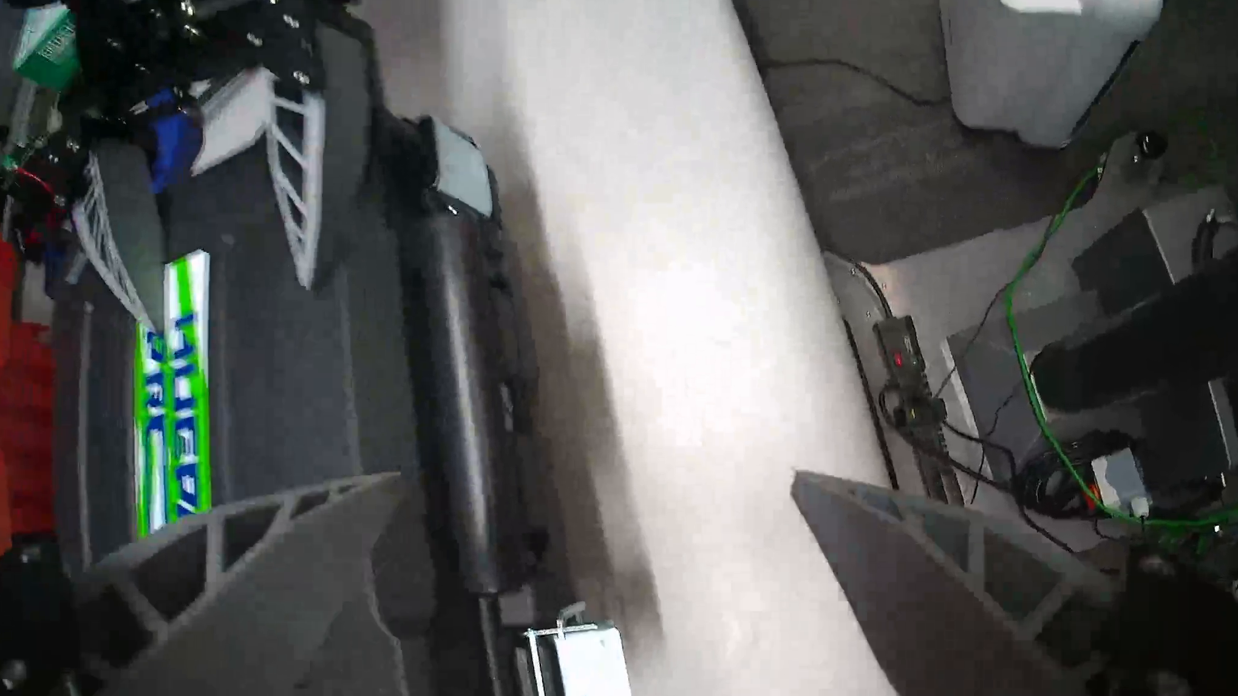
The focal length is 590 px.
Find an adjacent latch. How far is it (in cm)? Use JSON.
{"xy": [575, 685], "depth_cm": 18.8}
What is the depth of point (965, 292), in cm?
94.2
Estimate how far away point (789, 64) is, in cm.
121.4
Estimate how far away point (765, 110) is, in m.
0.282
